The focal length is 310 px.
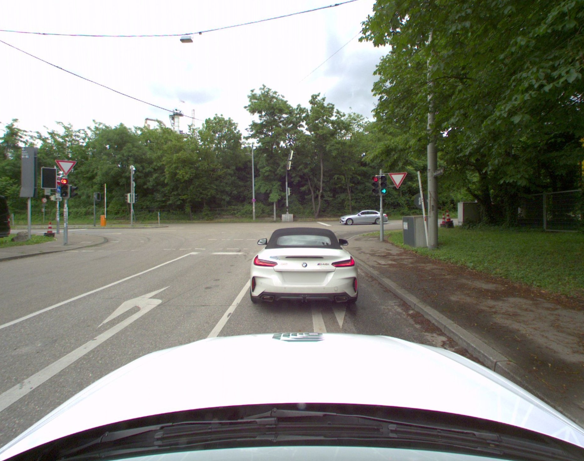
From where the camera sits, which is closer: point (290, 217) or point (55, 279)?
point (55, 279)

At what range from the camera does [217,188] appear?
40.0 m

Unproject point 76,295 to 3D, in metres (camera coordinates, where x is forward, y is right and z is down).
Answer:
(5.98, -4.13, 1.21)

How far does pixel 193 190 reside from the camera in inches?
1507

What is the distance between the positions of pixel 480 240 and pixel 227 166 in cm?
3818

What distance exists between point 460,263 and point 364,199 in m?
33.6

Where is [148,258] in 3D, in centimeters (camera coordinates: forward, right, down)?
(1087, -504, 95)

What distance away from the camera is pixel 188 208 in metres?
39.7

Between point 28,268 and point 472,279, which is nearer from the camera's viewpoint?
point 472,279

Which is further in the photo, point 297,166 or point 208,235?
point 297,166

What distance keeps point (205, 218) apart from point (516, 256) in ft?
119

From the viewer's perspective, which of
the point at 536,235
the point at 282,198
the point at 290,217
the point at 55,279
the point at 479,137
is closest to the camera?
the point at 479,137

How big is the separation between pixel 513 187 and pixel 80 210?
4672 centimetres

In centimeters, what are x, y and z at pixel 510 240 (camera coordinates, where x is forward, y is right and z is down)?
(1129, 799, 35)

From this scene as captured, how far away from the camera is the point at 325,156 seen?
1547 inches

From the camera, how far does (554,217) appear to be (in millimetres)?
18881

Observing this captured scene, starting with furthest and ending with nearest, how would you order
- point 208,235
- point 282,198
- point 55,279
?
point 282,198
point 208,235
point 55,279

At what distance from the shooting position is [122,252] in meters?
12.8

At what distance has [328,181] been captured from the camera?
42.7 metres

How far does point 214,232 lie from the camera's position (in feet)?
78.4

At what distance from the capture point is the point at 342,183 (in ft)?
138

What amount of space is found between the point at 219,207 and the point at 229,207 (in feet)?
7.29

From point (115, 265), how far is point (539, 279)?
10.7 metres
